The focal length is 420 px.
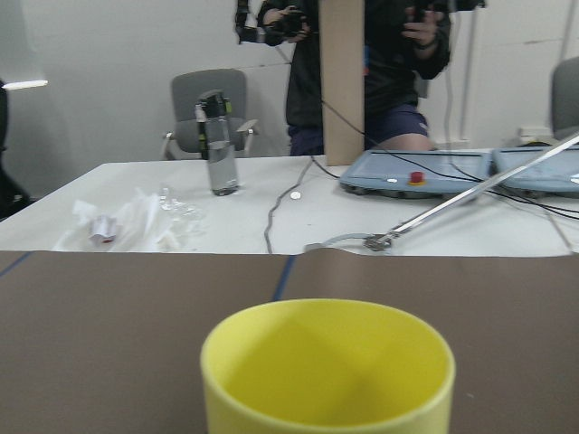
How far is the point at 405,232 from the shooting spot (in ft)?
2.368

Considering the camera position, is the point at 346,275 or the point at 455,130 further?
the point at 455,130

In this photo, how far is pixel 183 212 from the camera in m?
0.888

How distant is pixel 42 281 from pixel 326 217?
49.1cm

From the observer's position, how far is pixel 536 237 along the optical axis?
0.696 metres

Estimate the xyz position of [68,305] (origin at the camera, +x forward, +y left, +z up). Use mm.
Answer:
(496, 262, -101)

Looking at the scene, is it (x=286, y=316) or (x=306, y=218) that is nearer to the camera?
(x=286, y=316)

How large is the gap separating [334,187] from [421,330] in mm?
826

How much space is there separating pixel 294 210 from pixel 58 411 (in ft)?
1.918

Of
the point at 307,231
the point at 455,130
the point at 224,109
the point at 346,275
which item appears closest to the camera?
the point at 346,275

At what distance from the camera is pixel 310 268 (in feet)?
1.664

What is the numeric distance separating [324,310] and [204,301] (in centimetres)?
33.7

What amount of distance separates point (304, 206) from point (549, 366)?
1.940 ft

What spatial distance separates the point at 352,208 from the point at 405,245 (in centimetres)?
17.2

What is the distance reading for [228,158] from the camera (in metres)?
0.951

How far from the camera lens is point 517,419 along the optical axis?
11.96 inches

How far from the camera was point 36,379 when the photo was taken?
1.289 feet

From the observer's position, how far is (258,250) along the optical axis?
28.94 inches

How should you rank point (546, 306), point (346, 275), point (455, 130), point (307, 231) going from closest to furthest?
1. point (546, 306)
2. point (346, 275)
3. point (307, 231)
4. point (455, 130)

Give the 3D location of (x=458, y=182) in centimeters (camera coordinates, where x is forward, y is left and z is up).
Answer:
(83.9, -33.6, 7.4)

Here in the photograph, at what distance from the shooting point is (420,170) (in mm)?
936

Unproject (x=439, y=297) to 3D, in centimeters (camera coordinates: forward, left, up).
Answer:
(43.5, -15.4, -8.0)

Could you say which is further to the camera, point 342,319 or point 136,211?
point 136,211
